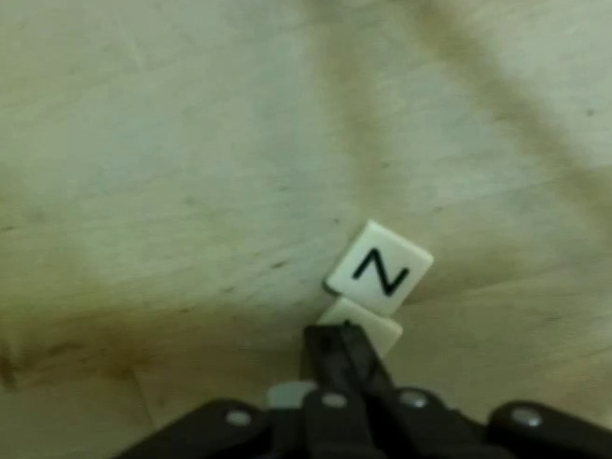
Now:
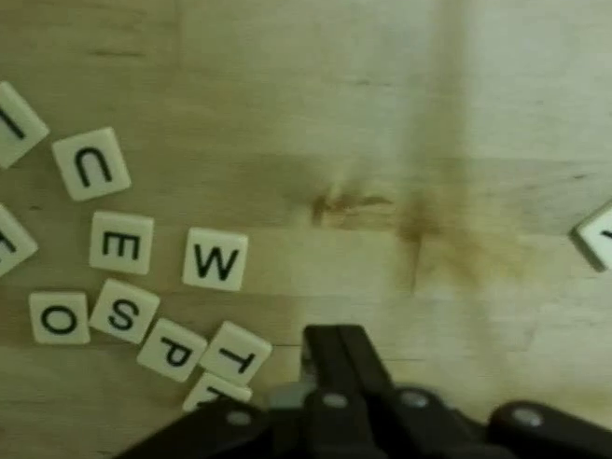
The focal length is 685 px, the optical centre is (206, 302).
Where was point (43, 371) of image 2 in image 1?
out of view
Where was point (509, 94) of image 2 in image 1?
[151, 201]
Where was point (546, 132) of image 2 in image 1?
[214, 228]
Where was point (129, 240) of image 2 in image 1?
out of view
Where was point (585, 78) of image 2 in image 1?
[228, 161]
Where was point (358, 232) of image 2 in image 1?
[62, 384]
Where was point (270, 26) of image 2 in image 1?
out of view
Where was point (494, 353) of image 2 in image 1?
out of view
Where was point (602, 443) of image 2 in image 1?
on the gripper
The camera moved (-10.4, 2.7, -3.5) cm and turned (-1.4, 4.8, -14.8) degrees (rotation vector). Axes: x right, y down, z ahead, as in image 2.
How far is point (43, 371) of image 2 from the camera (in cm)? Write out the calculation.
In image 1: out of view, so can't triangulate
Depth ≈ 24.1 cm
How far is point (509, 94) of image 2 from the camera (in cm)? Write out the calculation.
In image 1: (151, 201)
Lens distortion: small
Without the rotation = (151, 201) rotated by (1.4, -4.8, 14.8) degrees = (123, 165)
Shift in x = 123 - 509 = -386 px
Pixels from centre = 123 - 206 = -83 px
Depth = (focal length × move right - pixels from centre × move ahead) / shift = (685 × (-10.4) - (-83) × (-3.5)) / (-386) = (-7124 - 290.5) / (-386) = -7414.5 / (-386) = 19.2 cm
